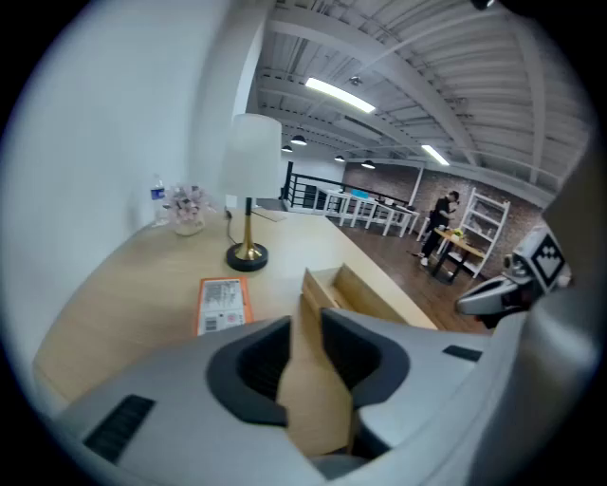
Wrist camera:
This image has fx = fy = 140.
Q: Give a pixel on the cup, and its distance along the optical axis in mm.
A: No cup in view, so I can't say.
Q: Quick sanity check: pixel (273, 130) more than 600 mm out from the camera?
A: No
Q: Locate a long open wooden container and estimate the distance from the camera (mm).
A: (350, 289), 339 mm
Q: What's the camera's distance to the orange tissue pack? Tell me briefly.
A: In this image, the depth of the orange tissue pack is roughly 197 mm.
